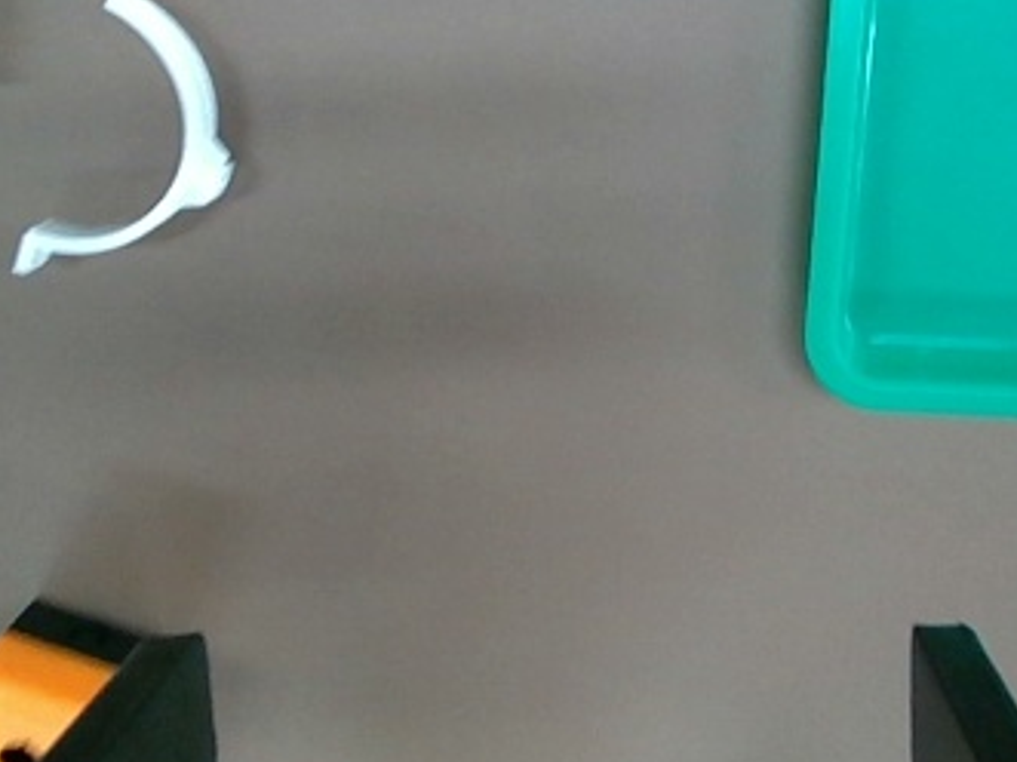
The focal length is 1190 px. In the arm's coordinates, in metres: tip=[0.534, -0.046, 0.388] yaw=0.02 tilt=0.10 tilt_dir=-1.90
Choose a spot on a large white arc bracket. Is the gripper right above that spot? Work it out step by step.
Large white arc bracket: at (207, 167)
Where the gripper would land: (637, 167)
Error right in the image ~ -0.192 m
Error up in the image ~ 0.005 m
Image right, in the arm's axes = (cos(yaw), sin(yaw)) = (cos(0.02), sin(0.02)) = (1.000, 0.020)
Image up, in the arm's axes = (-sin(yaw), cos(yaw)) = (-0.020, 1.000)
Move = error right * image right + error up * image up = -0.192 * (1.000, 0.020) + 0.005 * (-0.020, 1.000) = (-0.192, 0.001) m
Target = tip + move = (0.534, -0.046) + (-0.192, 0.001) = (0.342, -0.045) m
Distance to move = sqrt((-0.192)**2 + 0.001**2) = 0.192 m
Lined up (within 0.02 m)? 0.192 >= 0.02, so no
